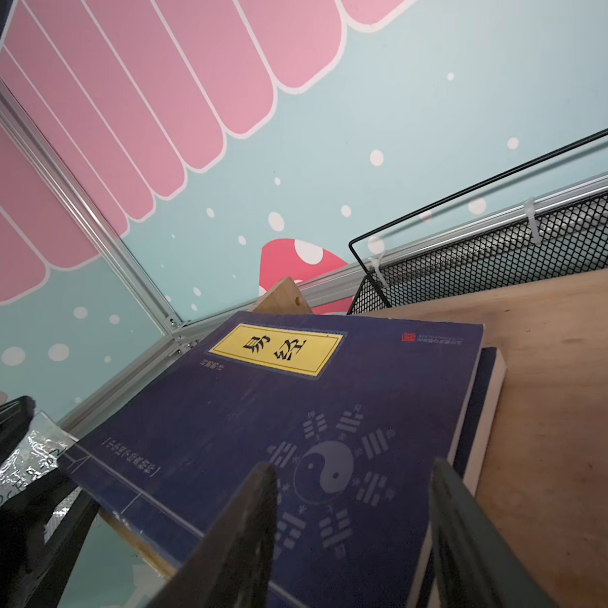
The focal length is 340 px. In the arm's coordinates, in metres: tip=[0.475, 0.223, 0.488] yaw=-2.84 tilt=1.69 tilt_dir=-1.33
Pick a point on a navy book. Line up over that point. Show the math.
Navy book: at (336, 397)
Spot straight below the gripper: (382, 539)
Error right in the picture ≈ -0.012 m
Error up in the picture ≈ 0.059 m
Picture right, in the arm's axes = (cos(yaw), sin(yaw)) = (cos(-2.84), sin(-2.84)) = (-0.955, -0.297)
Picture up, in the arm's axes = (-sin(yaw), cos(yaw)) = (0.297, -0.955)
Move = error right · picture right + error up · picture up = -0.012 · (-0.955, -0.297) + 0.059 · (0.297, -0.955) = (0.029, -0.053) m
New position = tip + move = (0.475, 0.223) + (0.029, -0.053) = (0.504, 0.170) m
Length of the move = √(0.029² + (-0.053)²) = 0.060 m
Lined up before the move (within 0.02 m)? 0.060 ≥ 0.02, so no
